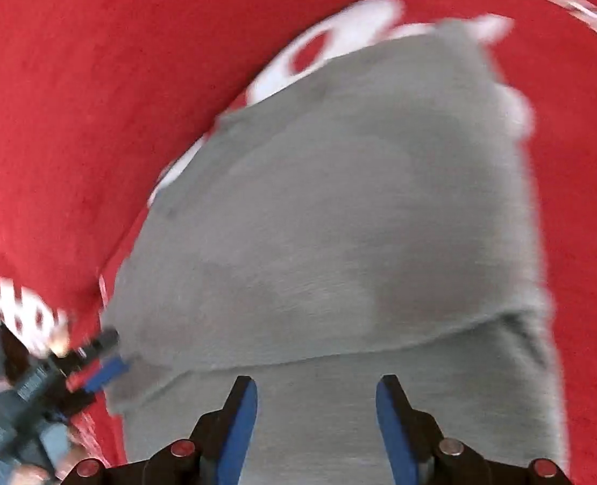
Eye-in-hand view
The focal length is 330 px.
Give the depth of pixel 96,177 relative to the camera. [centimeters] Leave out the unit.
=> 28.7
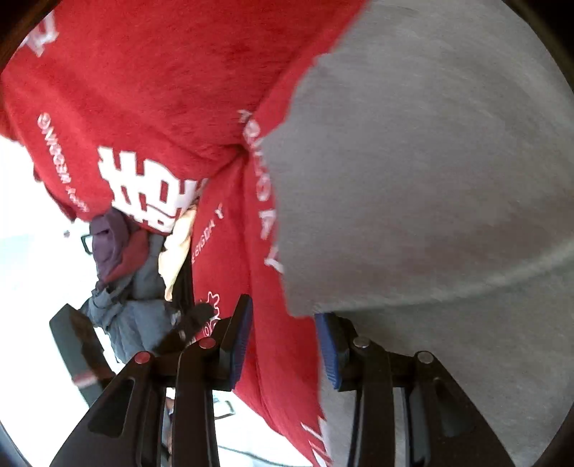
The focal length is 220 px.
Give the depth of pixel 429,343 relative to the camera. [centimeters] Leave out the unit.
=> 8.2
